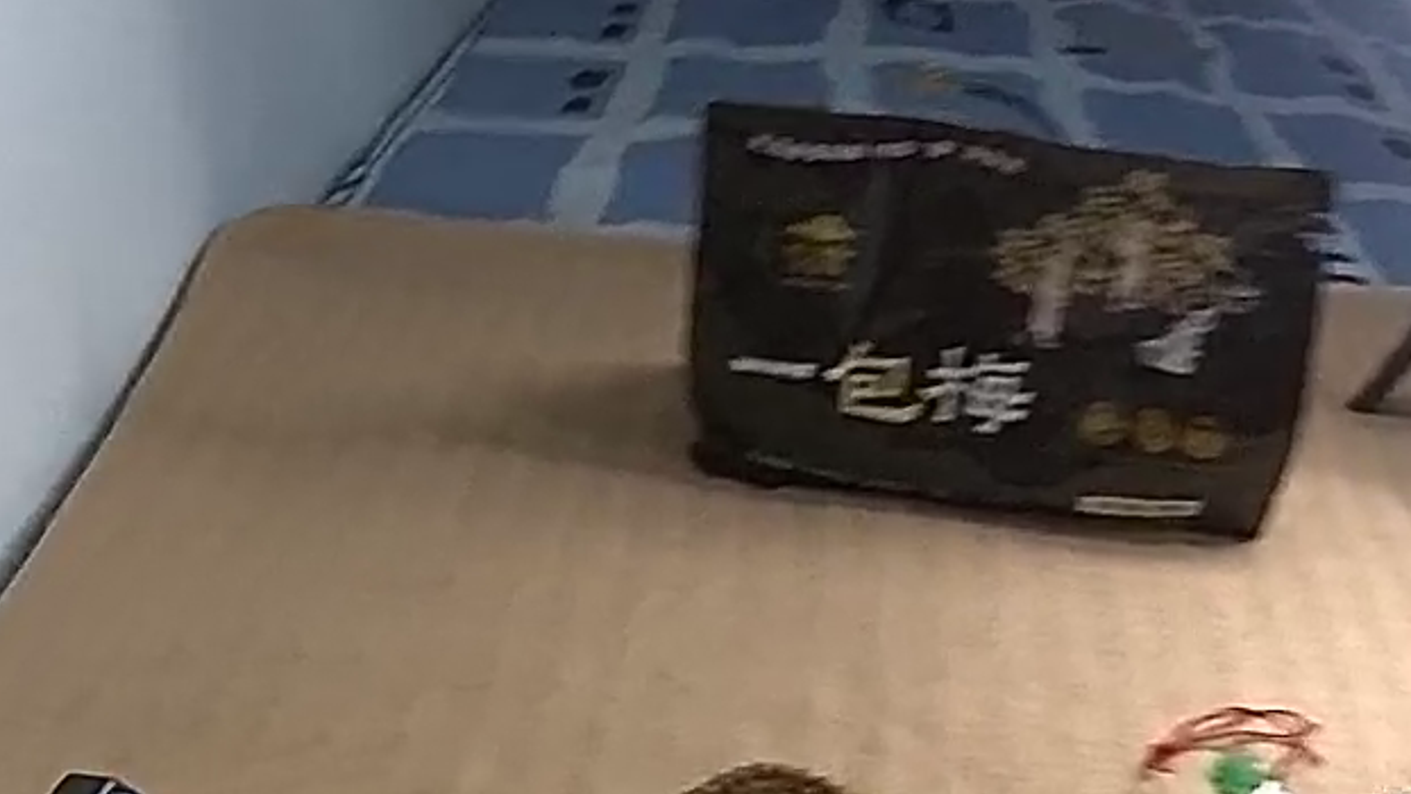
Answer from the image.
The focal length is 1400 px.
Is the black pouch too wide to go between the gripper's fingers at their full opening of 30 cm? Reply YES or NO.

NO.

Without touching the camera, which way should the black pouch be moved sideways so that it's centred horizontally in the frame?

Left.

